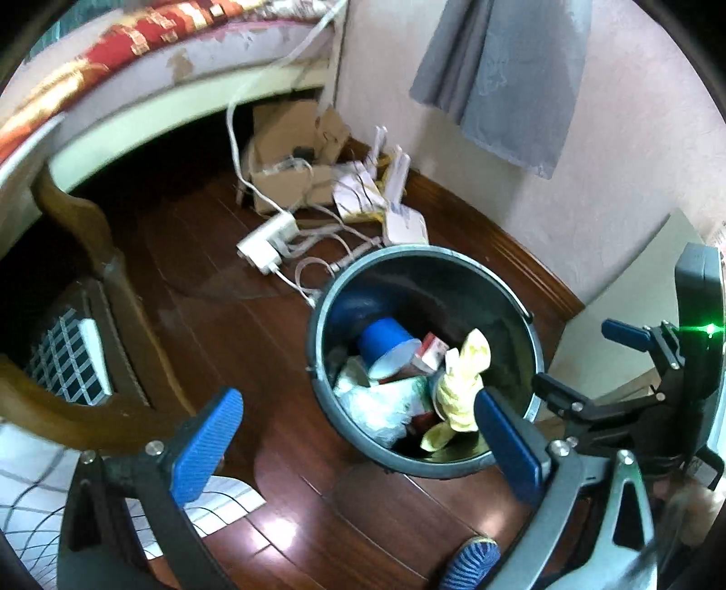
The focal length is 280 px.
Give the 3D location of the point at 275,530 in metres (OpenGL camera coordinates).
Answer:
(-0.126, -0.350, -0.319)

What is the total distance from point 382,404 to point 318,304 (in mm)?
161

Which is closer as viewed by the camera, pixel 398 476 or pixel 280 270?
pixel 398 476

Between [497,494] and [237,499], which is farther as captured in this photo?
[497,494]

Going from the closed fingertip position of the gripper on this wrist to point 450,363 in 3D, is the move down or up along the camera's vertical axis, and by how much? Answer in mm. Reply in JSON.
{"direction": "down", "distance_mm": 31}

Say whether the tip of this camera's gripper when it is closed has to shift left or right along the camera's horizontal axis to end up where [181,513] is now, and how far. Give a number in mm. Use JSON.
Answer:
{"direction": "left", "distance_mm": 41}

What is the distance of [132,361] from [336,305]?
1.171ft

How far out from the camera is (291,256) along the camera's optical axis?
0.575 metres

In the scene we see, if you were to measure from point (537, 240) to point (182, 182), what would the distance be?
1040 millimetres

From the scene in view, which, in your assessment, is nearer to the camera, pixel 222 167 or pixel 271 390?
pixel 271 390

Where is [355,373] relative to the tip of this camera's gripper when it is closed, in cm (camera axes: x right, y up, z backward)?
(0.0, -6.4, -28.6)

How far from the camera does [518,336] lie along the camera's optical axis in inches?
11.05

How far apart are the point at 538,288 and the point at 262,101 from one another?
94.0 cm

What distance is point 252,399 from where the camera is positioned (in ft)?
1.399

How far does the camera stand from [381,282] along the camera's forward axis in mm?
328

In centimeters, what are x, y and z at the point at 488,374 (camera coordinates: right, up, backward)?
(17.3, -8.6, -32.5)

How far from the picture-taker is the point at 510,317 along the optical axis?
0.950ft

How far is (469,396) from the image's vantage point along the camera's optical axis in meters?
0.287

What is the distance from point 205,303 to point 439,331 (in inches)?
17.36

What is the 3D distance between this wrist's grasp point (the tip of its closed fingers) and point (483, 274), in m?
0.241

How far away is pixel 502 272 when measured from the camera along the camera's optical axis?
62.9cm

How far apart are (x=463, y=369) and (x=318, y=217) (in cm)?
50.3

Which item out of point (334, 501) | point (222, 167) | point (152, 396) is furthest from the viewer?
point (222, 167)

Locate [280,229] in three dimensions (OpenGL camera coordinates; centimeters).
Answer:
(-15.5, 16.4, -54.5)

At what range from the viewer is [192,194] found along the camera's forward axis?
665 millimetres

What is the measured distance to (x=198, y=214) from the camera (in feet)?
2.053

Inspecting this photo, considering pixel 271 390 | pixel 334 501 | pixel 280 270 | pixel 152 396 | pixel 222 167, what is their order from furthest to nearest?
pixel 222 167
pixel 280 270
pixel 271 390
pixel 334 501
pixel 152 396
